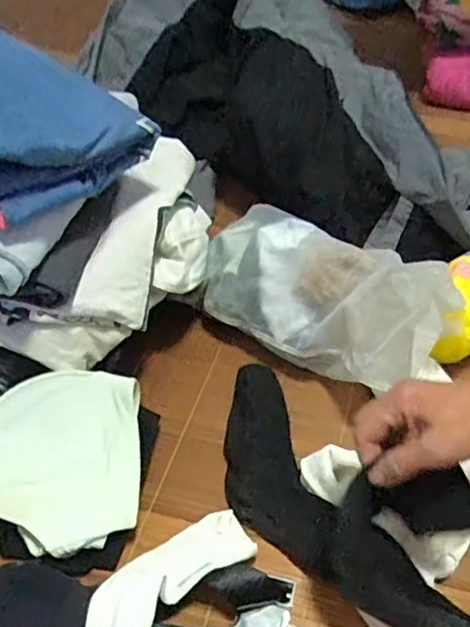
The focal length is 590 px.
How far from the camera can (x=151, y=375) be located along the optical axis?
64.1 cm

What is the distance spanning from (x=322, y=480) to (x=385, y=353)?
0.131 m

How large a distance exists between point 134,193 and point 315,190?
0.283m

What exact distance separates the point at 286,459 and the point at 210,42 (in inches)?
25.93

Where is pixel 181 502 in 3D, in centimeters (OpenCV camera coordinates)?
(-4.9, 17.7, 54.4)

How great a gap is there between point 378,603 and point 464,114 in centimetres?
95.8

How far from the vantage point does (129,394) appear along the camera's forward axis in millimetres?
539

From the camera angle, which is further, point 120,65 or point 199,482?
point 120,65

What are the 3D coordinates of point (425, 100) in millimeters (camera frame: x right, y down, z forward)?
(358, -390, 1118)

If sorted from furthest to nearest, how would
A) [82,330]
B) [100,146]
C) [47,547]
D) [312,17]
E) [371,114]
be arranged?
[312,17], [371,114], [82,330], [100,146], [47,547]

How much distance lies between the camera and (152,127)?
21.41 inches

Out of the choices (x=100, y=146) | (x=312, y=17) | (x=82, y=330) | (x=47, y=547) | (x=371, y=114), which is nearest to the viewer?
(x=47, y=547)

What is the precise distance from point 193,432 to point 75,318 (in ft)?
0.520

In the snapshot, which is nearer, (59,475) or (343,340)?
(59,475)

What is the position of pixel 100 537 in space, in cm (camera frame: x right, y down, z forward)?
(-10.8, 18.3, 47.6)

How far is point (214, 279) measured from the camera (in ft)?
2.181

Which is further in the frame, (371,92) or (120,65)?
(120,65)

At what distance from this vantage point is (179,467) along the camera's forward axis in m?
0.570

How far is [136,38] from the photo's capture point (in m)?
0.908

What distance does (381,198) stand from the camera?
734 millimetres

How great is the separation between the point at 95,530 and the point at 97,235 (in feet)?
0.857

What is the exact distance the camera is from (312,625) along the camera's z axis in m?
0.461

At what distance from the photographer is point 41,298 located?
1.779 ft
